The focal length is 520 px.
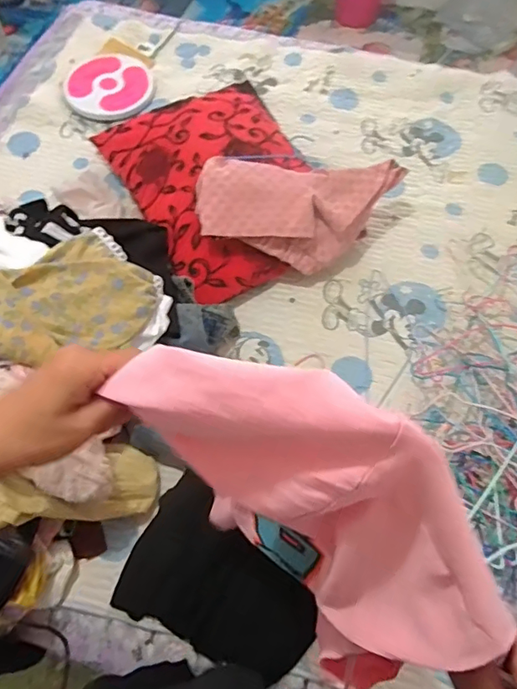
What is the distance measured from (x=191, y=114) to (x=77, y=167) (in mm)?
341

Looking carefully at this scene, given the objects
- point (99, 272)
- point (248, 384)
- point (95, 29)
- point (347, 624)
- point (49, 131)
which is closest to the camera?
point (248, 384)

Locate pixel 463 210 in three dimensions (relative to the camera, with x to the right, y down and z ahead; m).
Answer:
(0.527, -0.345, 1.327)

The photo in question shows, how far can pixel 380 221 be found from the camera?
1.299 meters

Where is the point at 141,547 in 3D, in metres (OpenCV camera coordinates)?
(-0.213, 0.370, 0.944)

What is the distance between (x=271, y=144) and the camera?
123.5cm

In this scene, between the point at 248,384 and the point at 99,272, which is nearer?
the point at 248,384

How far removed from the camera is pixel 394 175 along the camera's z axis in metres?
1.175

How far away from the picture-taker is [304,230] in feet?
3.659

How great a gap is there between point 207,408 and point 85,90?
1445mm

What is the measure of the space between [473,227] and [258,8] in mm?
1636

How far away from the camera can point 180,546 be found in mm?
937

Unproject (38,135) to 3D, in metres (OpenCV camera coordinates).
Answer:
(-0.595, -0.563, 1.395)

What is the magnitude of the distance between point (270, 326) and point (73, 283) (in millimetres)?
450

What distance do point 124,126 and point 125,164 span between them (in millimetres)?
98

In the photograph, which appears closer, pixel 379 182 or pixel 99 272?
pixel 99 272

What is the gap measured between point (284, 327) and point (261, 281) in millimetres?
120

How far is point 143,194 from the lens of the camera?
3.974 feet

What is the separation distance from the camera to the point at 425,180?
1376mm

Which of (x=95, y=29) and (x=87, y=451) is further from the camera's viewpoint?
(x=95, y=29)

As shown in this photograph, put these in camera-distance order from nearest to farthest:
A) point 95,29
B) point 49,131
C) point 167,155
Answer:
point 167,155, point 49,131, point 95,29

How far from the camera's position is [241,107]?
1.290 meters

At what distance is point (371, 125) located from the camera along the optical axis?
4.753 feet
